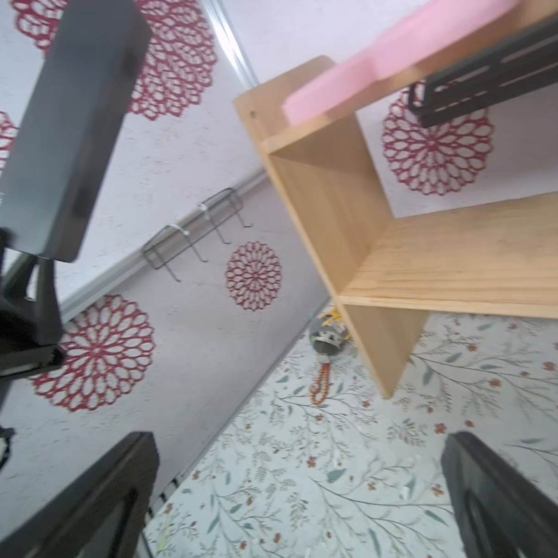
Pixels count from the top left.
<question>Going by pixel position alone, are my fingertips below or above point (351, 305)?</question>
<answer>The fingertips appear below point (351, 305) in the camera image.</answer>
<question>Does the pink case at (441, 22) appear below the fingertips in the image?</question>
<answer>Nope.</answer>
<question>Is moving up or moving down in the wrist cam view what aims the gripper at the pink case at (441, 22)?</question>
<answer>That's a move up.</answer>
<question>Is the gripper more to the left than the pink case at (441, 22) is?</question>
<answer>Yep.</answer>
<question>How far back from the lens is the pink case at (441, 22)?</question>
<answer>About 16.7 cm.</answer>
